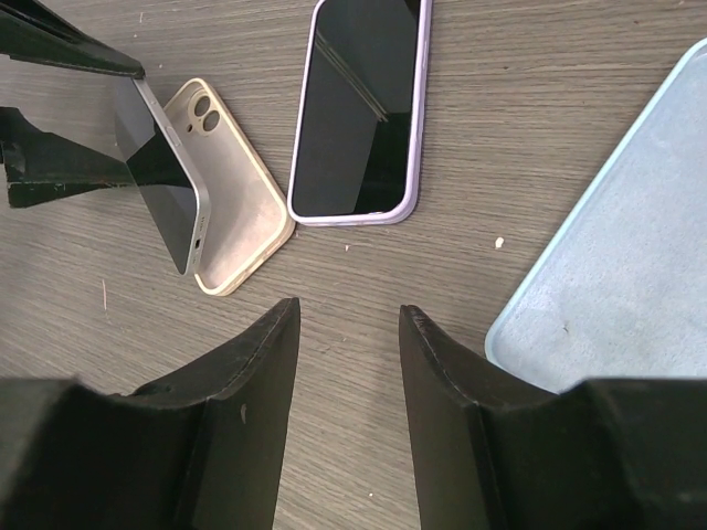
Prompt: Tell me the depth offset from the phone near <167, 181> to the cream case near <241, 216>.
A. 4 centimeters
B. 2 centimeters
Response: A

Prompt: At what distance from the camera does point <508, 72> appear?
A. 10 centimeters
B. 22 centimeters
Response: B

Prompt: distance camera point <304, 373>
A. 23 centimeters
B. 45 centimeters
Response: A

Prompt: Tell me which of point <515, 252> and point <264, 479> is more distant from the lens.
A. point <515, 252>
B. point <264, 479>
Response: A

Prompt: What's the camera depth reading for point <128, 215>?
A. 32 centimeters
B. 57 centimeters
C. 18 centimeters
D. 10 centimeters
Response: A

Prompt: Estimate how far from the lens point <440, 202> is.
A. 22 centimeters
B. 32 centimeters
Response: A

